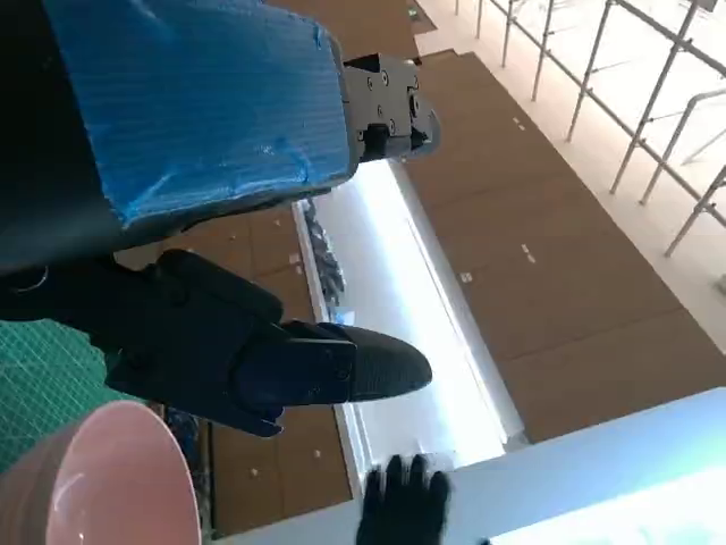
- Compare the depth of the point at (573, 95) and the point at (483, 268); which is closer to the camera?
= point at (483, 268)
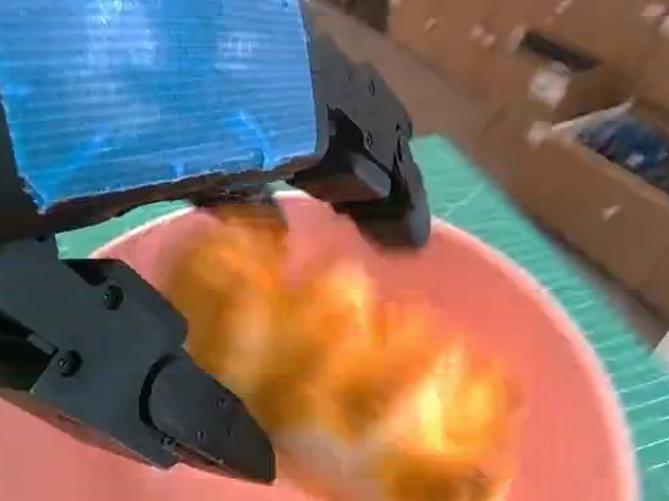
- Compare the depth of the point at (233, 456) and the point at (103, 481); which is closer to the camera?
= point at (233, 456)
